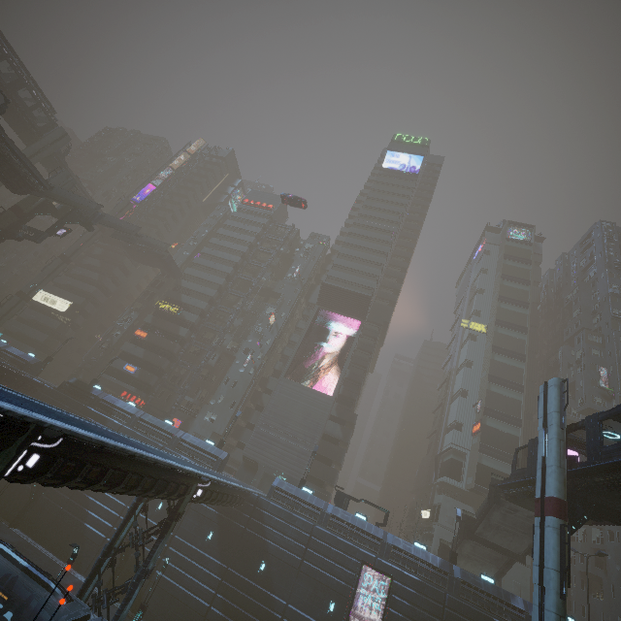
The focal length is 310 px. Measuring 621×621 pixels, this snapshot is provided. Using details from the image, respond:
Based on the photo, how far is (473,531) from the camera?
1220 inches

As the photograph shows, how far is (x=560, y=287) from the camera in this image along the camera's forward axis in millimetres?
72812

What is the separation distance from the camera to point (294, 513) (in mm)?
30203

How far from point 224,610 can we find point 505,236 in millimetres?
80273

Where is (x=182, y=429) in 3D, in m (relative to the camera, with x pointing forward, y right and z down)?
(47.47, -19.51, 18.17)

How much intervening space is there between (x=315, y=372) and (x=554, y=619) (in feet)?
182

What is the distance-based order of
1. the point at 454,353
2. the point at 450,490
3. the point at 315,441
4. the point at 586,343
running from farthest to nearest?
the point at 454,353, the point at 586,343, the point at 450,490, the point at 315,441

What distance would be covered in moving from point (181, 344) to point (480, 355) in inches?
2148

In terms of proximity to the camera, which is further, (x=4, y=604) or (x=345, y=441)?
(x=345, y=441)

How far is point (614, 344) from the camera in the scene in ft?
169

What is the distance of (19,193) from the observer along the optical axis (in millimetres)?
35781

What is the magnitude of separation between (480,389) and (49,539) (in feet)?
198

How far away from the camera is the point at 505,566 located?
3200 centimetres

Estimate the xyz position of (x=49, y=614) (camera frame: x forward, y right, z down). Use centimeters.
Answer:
(2178, -1834, 2134)

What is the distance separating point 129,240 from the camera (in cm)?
5041

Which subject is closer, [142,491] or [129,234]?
[142,491]

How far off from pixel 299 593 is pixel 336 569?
3.66m

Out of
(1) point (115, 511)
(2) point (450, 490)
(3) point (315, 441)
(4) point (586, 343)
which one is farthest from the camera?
(4) point (586, 343)

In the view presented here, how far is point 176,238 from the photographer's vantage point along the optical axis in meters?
79.7

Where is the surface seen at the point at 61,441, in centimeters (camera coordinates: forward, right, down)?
(954, -765, 401)

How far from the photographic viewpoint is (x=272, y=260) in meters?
63.3

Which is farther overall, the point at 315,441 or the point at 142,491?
the point at 315,441

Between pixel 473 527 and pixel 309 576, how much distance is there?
16.9 metres
